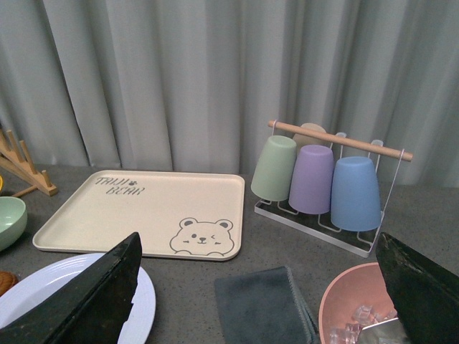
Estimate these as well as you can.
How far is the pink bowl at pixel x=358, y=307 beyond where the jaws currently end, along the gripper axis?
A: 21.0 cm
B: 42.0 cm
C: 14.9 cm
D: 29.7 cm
C: 14.9 cm
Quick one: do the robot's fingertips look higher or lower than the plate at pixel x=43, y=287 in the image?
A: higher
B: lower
A: higher
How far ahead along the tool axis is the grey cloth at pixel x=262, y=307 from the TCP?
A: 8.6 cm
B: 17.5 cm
B: 17.5 cm
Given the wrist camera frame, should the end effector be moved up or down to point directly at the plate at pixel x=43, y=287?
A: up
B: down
B: down
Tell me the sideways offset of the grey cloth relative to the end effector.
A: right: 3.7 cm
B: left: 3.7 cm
A: right: 3.7 cm
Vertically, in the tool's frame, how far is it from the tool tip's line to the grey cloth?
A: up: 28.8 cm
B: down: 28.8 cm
B: down: 28.8 cm
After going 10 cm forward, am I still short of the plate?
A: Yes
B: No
A: Yes
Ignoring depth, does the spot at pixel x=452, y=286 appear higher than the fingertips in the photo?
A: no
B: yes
A: no
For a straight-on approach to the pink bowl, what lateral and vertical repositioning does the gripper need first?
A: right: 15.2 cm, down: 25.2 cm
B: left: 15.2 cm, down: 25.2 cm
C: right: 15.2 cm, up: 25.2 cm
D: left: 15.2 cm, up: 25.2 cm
A: right: 15.2 cm, down: 25.2 cm
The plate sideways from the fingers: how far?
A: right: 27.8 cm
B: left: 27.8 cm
B: left: 27.8 cm
